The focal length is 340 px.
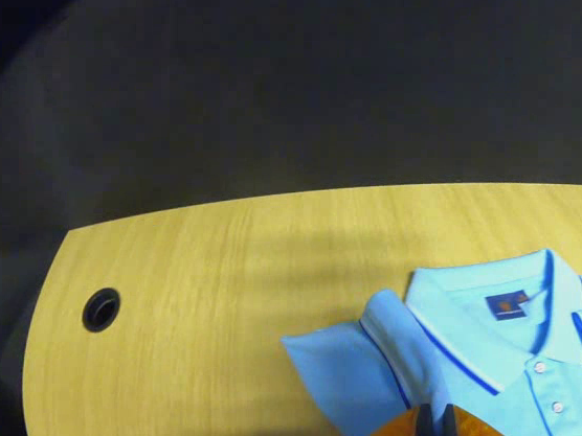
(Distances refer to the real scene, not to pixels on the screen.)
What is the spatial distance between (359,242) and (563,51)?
27.6cm

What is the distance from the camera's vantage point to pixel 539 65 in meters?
0.204

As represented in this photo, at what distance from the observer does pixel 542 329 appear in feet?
0.620

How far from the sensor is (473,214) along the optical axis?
31.3 centimetres

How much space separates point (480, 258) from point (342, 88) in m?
0.214

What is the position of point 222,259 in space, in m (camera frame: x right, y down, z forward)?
(-0.069, 0.042, 0.324)

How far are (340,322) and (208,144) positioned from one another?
0.218 meters

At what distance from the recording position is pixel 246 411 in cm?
20.6

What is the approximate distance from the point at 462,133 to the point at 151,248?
0.352 m

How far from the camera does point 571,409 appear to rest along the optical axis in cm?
13.5

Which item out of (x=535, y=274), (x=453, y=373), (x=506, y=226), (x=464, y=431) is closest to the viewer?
(x=464, y=431)

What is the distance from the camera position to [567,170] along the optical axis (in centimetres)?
30.6

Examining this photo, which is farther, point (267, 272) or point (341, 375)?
point (267, 272)

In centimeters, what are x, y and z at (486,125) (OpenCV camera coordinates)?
(17.5, -11.0, 27.4)

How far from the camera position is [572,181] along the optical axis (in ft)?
1.056

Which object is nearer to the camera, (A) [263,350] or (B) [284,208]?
(A) [263,350]

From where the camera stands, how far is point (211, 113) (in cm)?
28.1

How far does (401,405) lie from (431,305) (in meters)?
0.092

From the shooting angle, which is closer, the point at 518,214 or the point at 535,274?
the point at 535,274

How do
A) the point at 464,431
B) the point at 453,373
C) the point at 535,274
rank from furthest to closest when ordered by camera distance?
1. the point at 535,274
2. the point at 453,373
3. the point at 464,431

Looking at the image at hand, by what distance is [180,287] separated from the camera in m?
0.310

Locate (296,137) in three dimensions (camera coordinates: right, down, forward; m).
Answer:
(0.000, -0.084, 0.308)

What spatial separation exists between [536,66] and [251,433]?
15.65 inches
